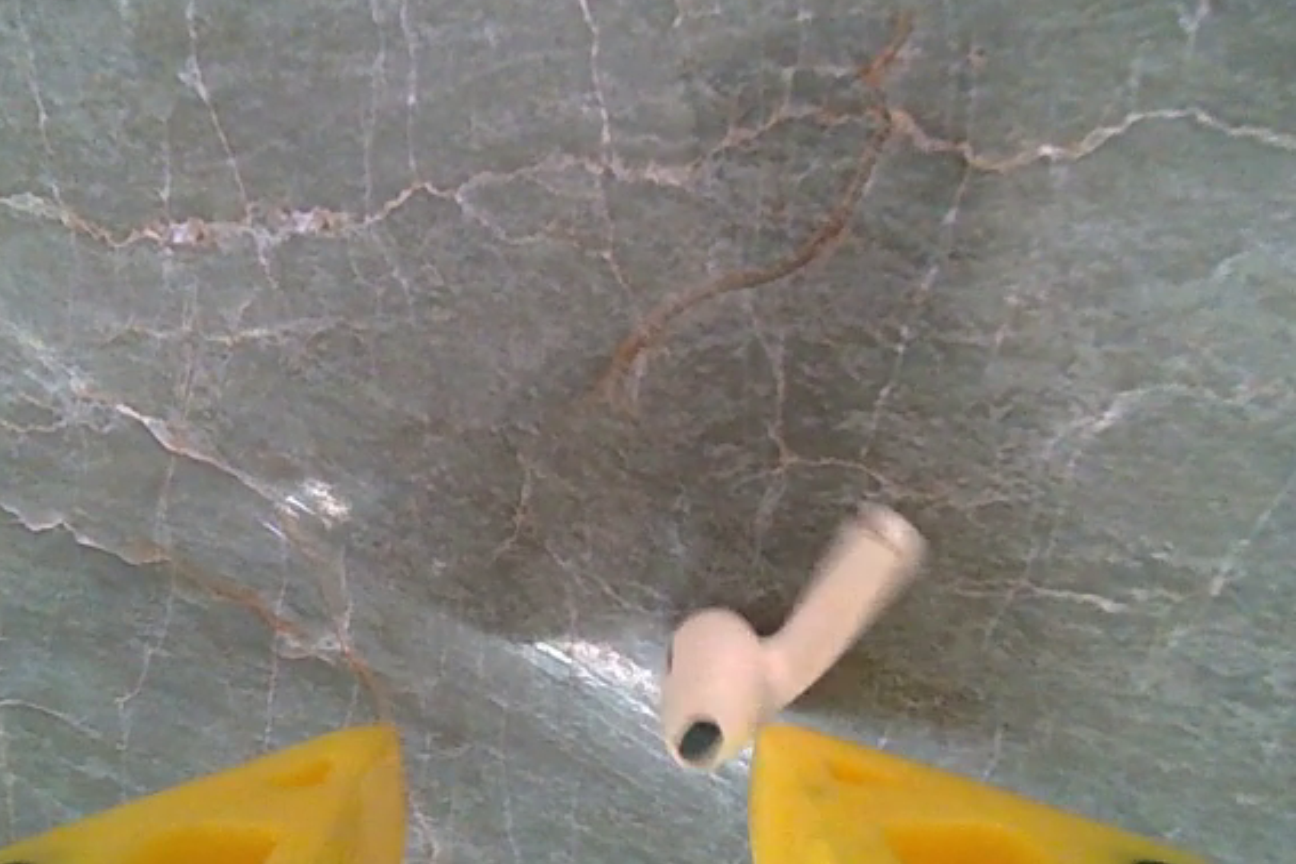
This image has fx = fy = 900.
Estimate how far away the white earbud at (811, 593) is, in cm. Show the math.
True span ≈ 3.5 cm
Edge pixels: (664, 732), (896, 515)
Span in the image = √((896 - 664)² + (732 - 515)²) = 318 px
Distance = focal length × true span / span in the image = 900 × 3.5 / 318 = 9.9 cm
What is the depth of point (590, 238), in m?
0.091
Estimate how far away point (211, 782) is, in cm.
7.7
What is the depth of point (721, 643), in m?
0.097
